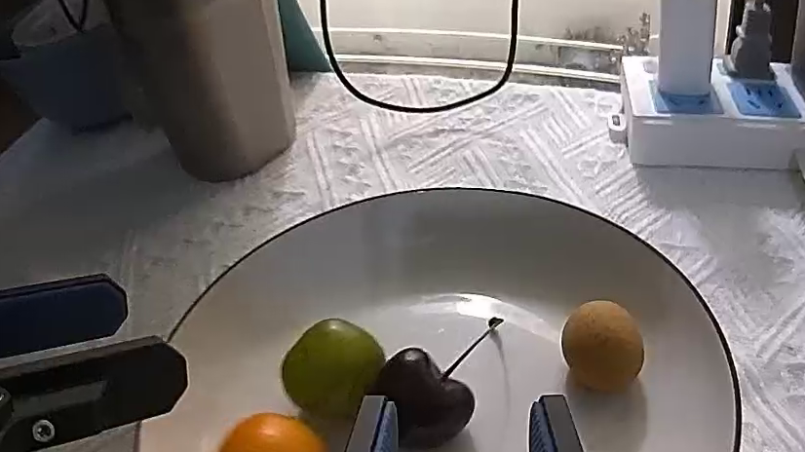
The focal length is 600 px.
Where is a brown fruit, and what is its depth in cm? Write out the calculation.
Pixel: (602, 345)
Edge pixels: (603, 300), (603, 394)
Apparent size = 394 - 300 = 94 px
Real size ≈ 2.9 cm
Depth = focal length * real size / apparent size = 600 * 2.9 / 94 = 18.5 cm
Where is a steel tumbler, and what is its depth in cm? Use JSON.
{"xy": [198, 28], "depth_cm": 24.1}
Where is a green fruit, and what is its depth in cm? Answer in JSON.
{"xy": [329, 366], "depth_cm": 17.0}
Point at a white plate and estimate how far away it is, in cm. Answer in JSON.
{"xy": [666, 301], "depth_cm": 18.5}
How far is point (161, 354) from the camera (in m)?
0.123
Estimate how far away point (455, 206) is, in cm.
22.9
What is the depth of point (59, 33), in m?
0.322
